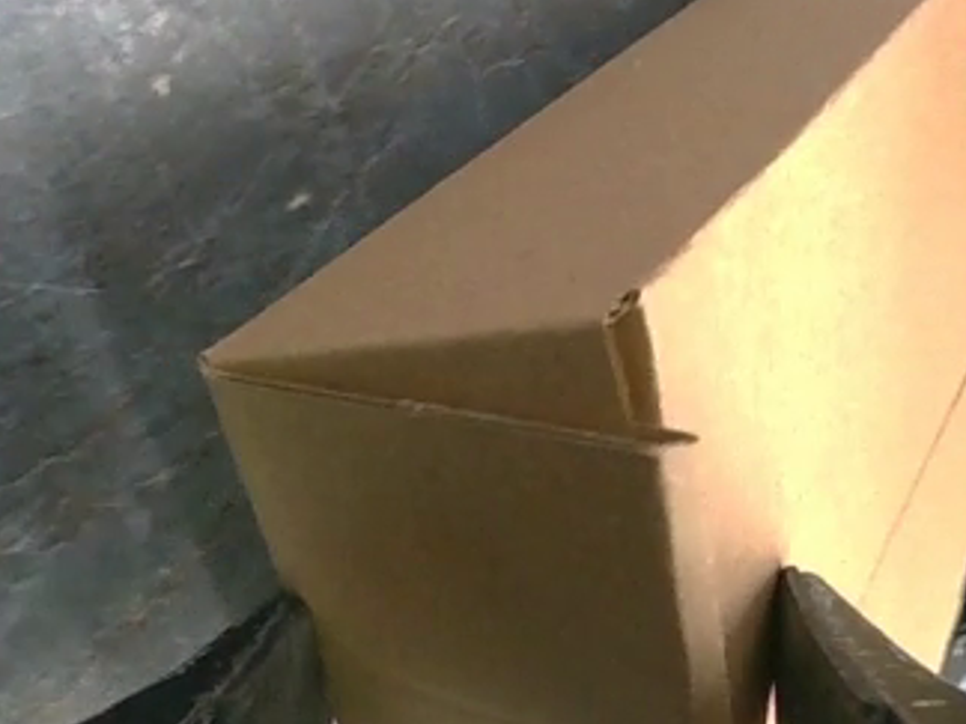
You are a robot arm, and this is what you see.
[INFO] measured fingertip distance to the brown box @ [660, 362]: 55 millimeters
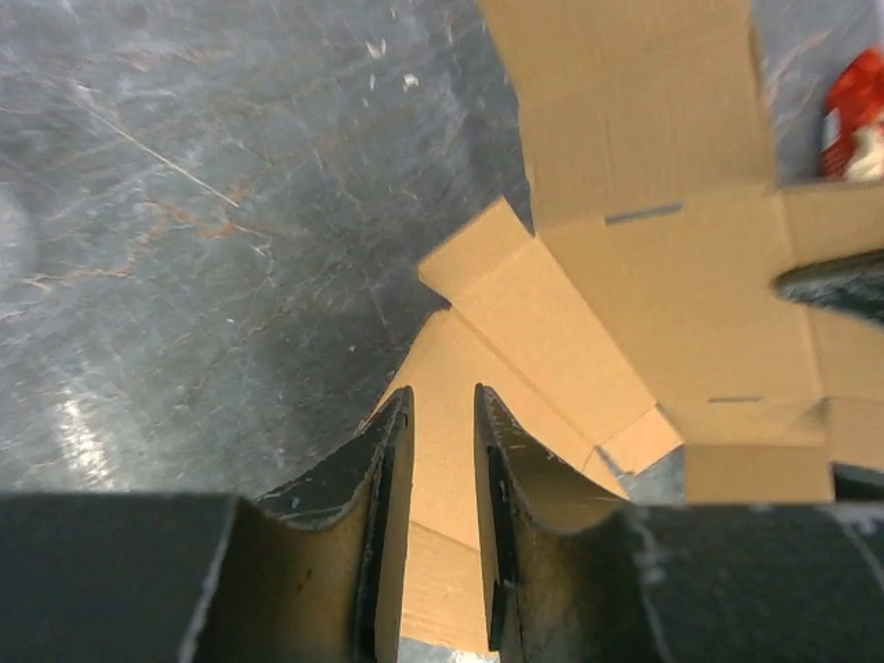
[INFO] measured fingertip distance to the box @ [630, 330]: 162 millimeters
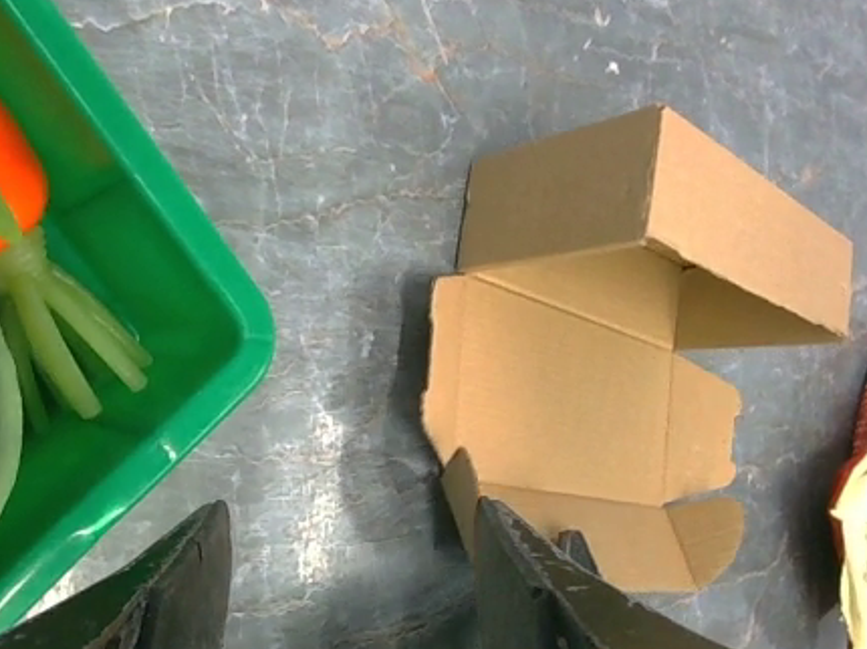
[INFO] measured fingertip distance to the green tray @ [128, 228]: 114 millimeters
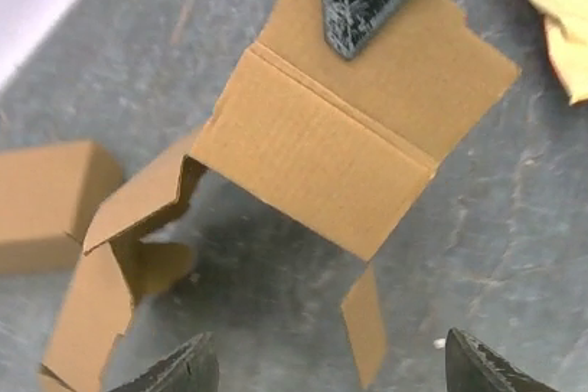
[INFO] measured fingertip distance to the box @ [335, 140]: 103 millimeters
